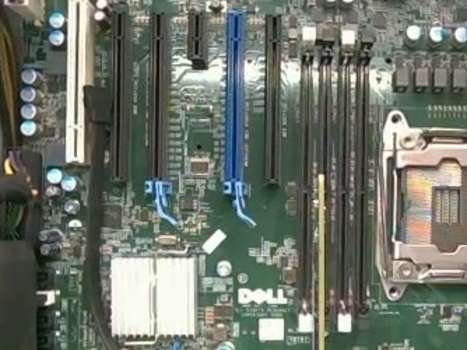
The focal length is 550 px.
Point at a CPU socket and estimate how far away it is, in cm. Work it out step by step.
Pixel: (445, 230)
Edges: (446, 128), (446, 283)
Size in the image = 283 − 128 = 155 px
Real size ≈ 8.5 cm
Distance from the camera = focal length × real size ÷ size in the image = 550 × 8.5 ÷ 155 = 30.2 cm
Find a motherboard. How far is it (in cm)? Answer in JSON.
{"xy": [264, 163], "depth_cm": 29.9}
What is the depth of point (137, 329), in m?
0.292
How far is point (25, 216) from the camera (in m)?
0.267
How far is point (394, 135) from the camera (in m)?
0.301
